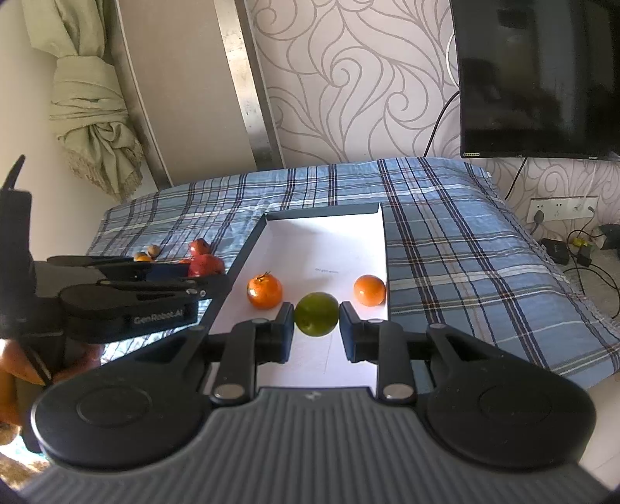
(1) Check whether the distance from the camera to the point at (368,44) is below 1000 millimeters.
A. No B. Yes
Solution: B.
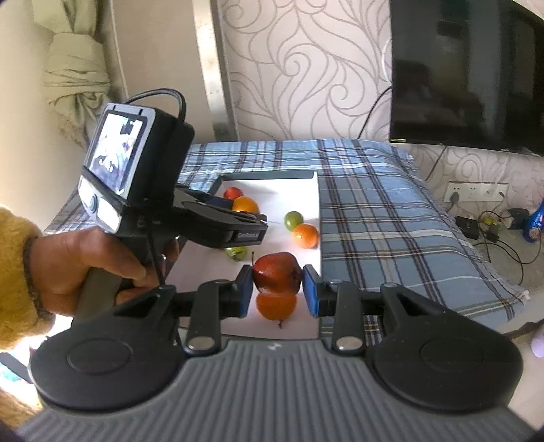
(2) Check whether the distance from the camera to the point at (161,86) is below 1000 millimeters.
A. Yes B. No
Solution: A.
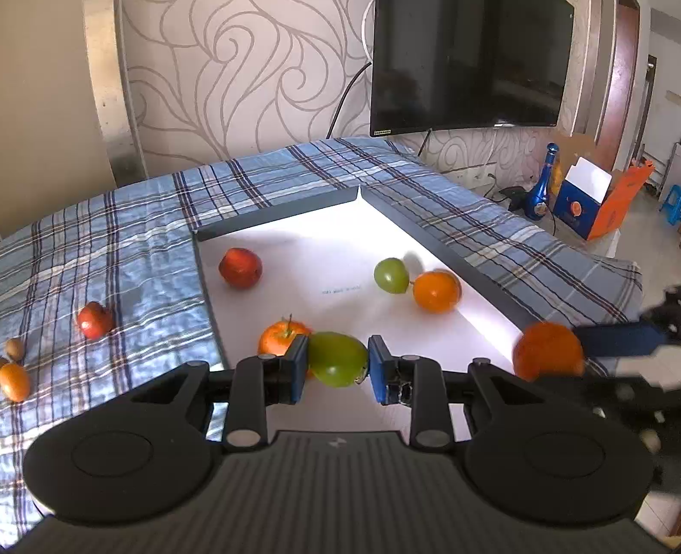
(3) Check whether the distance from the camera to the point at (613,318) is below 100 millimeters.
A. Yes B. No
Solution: B.
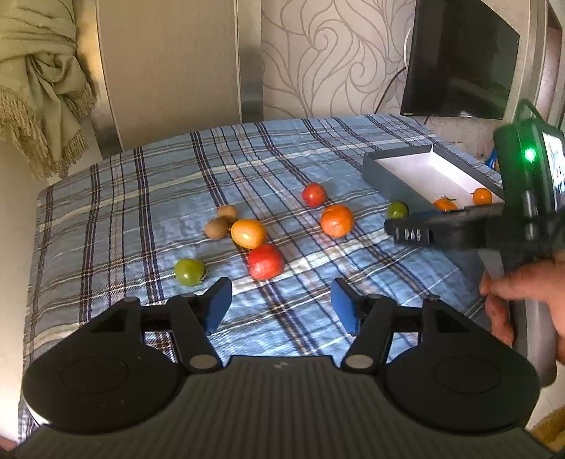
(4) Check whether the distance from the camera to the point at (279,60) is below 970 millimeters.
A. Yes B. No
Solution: A.
